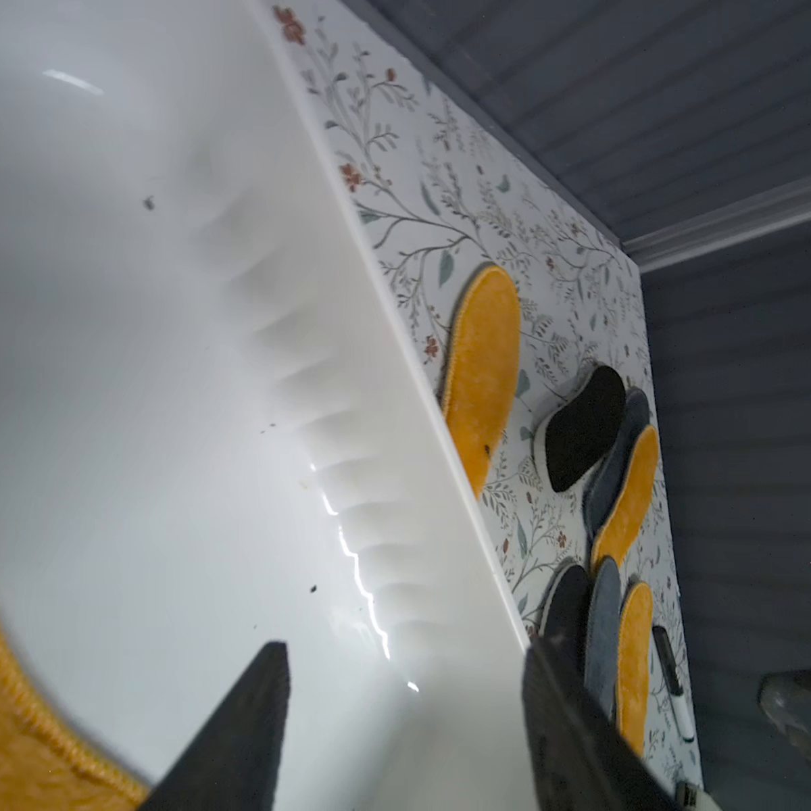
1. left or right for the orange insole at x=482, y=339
right
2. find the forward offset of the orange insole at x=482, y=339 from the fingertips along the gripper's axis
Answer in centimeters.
25.3 cm
